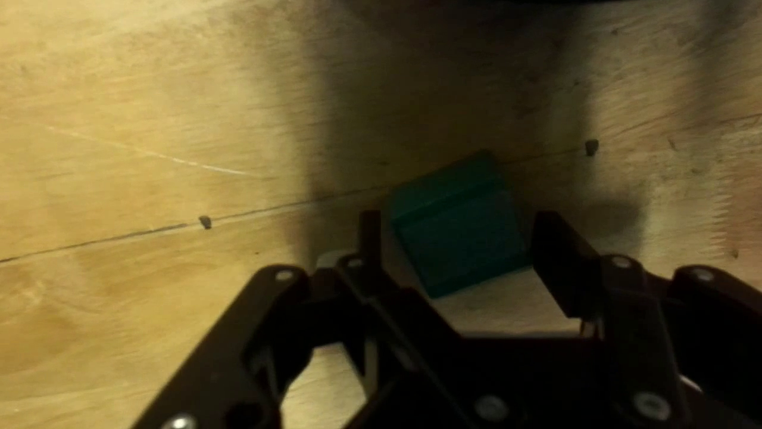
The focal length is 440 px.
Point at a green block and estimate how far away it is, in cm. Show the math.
Position in the image: (453, 216)
Edges: (404, 251), (514, 204)
Apparent size = sqrt((514 - 404)^2 + (251 - 204)^2) = 120 px
Physical size: about 3.9 cm
Depth = focal length * physical size / apparent size = 440 * 3.9 / 120 = 14.3 cm
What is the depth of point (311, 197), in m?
0.165
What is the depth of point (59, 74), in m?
0.152
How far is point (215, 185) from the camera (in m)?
0.165
